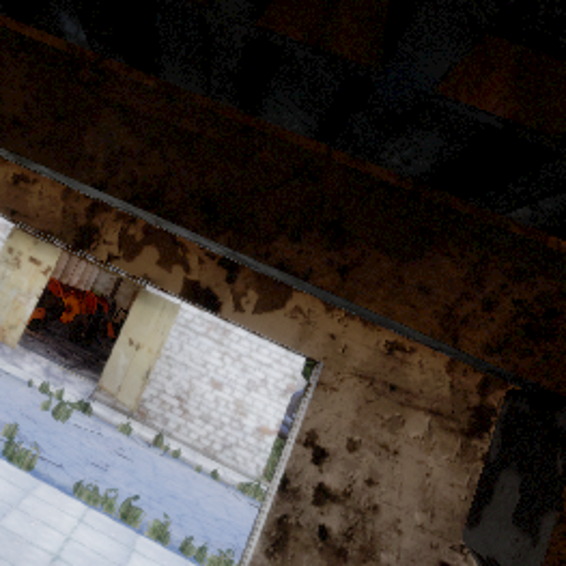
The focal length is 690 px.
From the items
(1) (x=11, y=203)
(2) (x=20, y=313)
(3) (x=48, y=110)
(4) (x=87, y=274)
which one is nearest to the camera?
(3) (x=48, y=110)

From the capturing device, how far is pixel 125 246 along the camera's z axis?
7.78m

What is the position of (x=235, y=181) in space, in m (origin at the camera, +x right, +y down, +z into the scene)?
(-0.16, -0.33, 2.27)

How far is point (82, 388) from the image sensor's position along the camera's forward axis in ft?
81.9

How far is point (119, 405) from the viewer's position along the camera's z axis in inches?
1021

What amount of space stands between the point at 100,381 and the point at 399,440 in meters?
19.6

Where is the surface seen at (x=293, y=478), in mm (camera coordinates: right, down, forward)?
(24, 1923, 7836)

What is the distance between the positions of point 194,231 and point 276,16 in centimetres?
78

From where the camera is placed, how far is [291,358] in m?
26.8

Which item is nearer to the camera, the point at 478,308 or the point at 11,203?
the point at 478,308

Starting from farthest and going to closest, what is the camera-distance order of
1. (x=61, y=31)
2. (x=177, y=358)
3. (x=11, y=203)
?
1. (x=177, y=358)
2. (x=11, y=203)
3. (x=61, y=31)

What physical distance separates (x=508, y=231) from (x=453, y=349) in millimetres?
447

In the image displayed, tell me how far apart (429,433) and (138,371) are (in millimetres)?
17816

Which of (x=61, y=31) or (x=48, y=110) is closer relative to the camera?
(x=48, y=110)

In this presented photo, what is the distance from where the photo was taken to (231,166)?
226 centimetres

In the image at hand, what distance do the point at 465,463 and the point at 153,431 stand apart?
18.7 metres

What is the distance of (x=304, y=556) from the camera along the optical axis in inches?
307

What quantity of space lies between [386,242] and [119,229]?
5916mm

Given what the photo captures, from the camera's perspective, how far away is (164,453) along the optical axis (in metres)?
22.0

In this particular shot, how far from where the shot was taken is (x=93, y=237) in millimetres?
7740

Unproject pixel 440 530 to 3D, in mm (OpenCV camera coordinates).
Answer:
(1436, 2327, 7972)

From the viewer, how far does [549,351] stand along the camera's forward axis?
2.39 metres

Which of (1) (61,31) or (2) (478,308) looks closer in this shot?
(2) (478,308)
